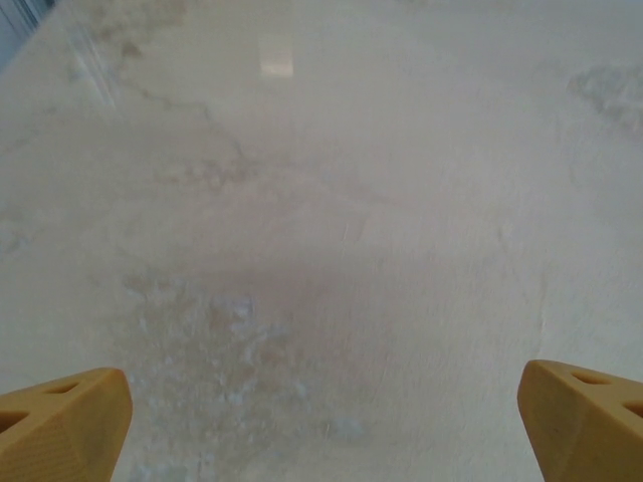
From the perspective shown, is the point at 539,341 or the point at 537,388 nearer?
the point at 537,388

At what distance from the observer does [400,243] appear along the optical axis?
0.228m

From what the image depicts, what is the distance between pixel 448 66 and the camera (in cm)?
32.1

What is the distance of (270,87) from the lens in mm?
301

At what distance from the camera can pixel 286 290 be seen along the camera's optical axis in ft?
0.692

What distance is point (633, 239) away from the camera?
233 millimetres

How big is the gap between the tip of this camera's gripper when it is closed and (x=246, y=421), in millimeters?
101

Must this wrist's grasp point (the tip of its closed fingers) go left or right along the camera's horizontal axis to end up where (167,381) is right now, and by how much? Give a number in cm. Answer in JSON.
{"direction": "left", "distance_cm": 7.2}

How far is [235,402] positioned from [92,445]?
0.344ft

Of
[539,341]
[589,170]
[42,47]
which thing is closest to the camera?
[539,341]

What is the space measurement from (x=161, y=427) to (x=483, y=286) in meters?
0.176

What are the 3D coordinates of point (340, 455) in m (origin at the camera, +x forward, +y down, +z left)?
(0.170, 0.095, -0.010)

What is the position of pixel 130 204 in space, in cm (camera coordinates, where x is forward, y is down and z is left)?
(24.0, -2.1, 11.5)

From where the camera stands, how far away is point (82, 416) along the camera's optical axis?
0.078m

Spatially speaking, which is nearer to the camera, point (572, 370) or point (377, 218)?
point (572, 370)

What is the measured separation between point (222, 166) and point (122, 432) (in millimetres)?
191

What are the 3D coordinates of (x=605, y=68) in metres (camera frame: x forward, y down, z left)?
(0.324, -0.142, -0.241)

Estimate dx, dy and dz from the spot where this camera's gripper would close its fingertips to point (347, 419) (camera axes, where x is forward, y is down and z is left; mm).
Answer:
(84, 48, -13)

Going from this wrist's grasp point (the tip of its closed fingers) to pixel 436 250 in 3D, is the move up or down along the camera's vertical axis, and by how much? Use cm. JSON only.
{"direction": "up", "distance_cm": 2.7}

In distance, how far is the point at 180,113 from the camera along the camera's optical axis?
0.931ft

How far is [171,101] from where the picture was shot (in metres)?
0.290

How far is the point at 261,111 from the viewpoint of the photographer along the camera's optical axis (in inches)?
11.27

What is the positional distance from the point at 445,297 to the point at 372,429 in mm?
78

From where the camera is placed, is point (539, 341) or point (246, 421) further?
point (539, 341)

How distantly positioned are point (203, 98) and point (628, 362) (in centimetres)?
31.0

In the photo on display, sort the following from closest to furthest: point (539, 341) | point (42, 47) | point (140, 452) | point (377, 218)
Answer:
point (140, 452) → point (539, 341) → point (377, 218) → point (42, 47)

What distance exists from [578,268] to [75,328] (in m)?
0.275
